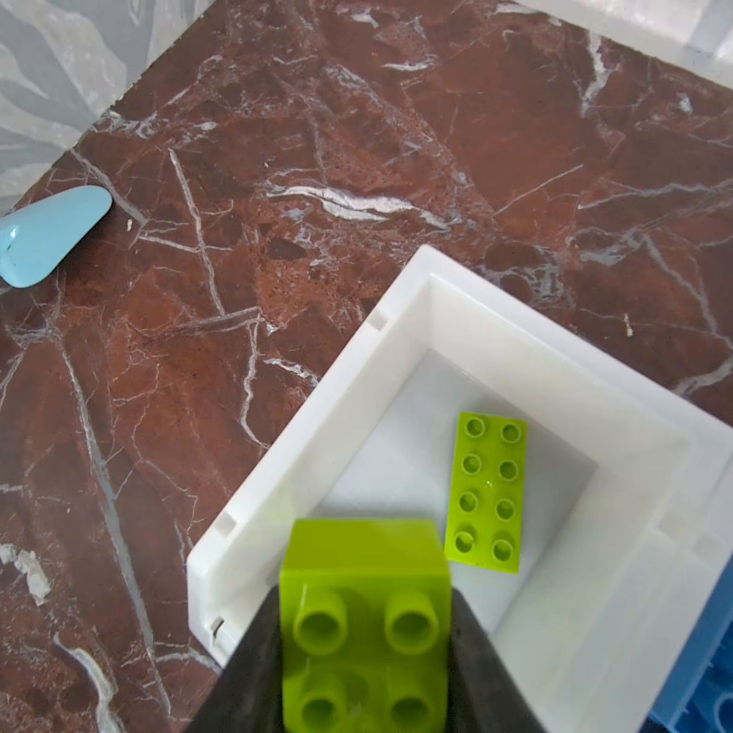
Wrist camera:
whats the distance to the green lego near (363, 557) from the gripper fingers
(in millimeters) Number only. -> 22
